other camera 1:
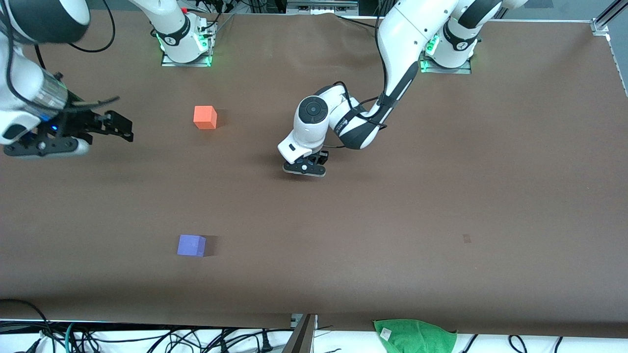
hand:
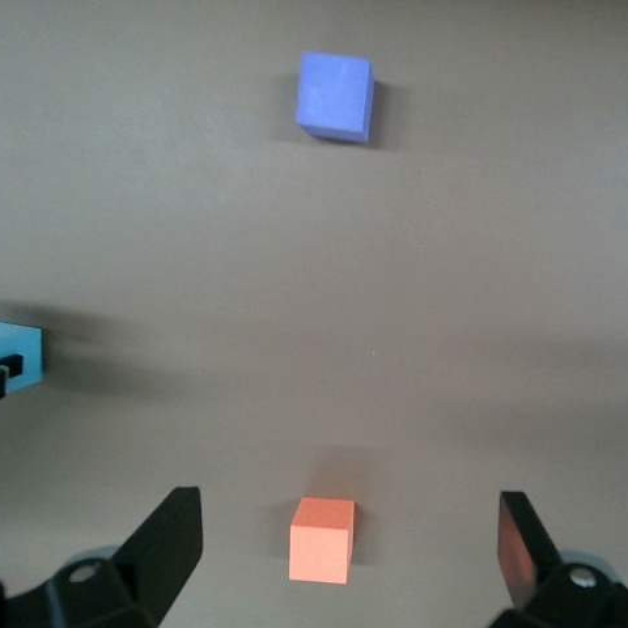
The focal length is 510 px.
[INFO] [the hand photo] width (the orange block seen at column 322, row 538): 3 inches
